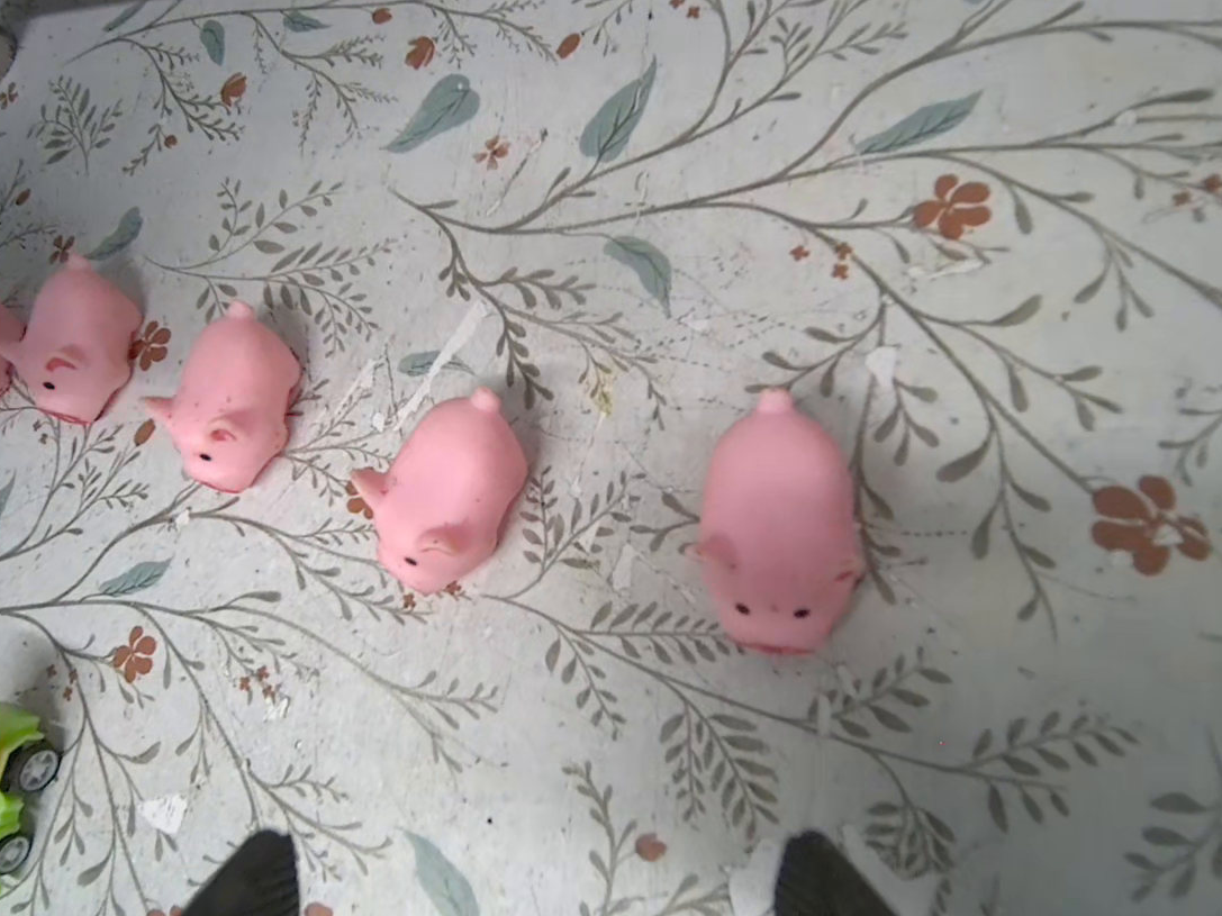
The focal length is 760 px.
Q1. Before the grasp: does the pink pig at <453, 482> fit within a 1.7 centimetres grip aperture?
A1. no

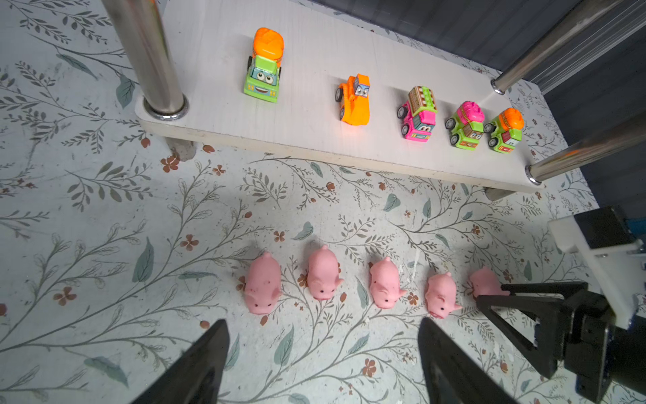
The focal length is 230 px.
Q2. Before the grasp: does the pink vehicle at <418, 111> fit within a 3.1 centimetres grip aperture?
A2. no

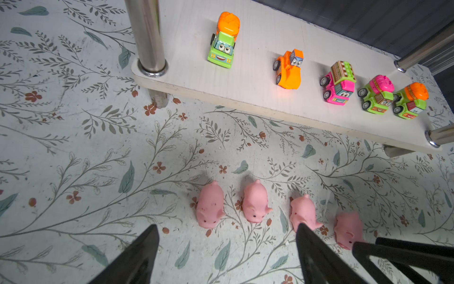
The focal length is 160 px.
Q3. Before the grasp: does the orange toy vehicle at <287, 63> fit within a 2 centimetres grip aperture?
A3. no

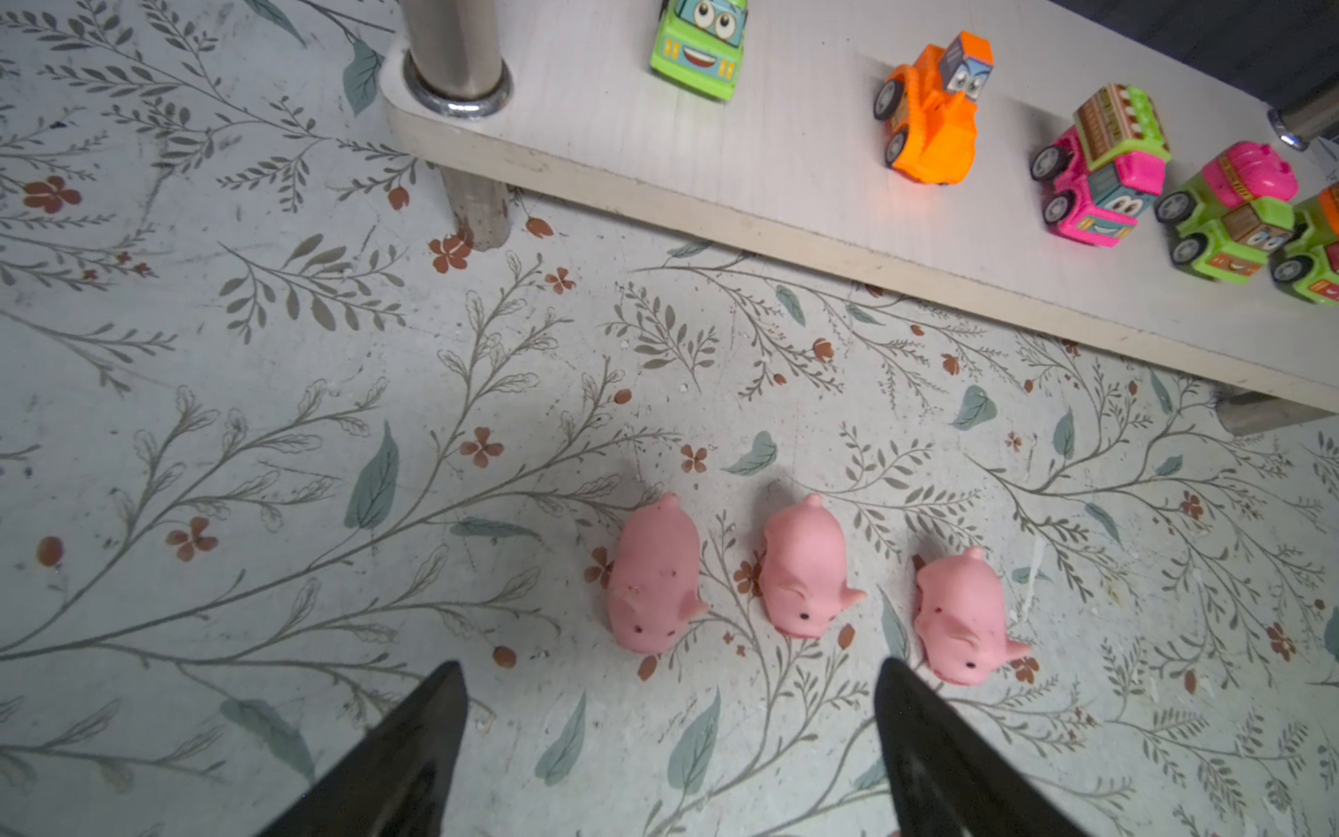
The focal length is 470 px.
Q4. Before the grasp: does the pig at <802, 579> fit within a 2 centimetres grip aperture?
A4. no

